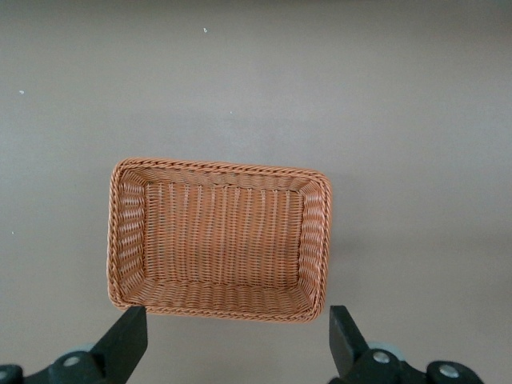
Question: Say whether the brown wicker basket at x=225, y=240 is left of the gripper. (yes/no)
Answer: yes

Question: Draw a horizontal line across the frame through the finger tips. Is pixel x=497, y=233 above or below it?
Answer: Above.

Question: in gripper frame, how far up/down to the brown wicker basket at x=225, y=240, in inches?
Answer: Down by 1.9 inches.

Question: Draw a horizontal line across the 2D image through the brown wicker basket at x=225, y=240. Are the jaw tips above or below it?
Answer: Below.

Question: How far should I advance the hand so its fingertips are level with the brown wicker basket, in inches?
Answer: About 14.7 inches.

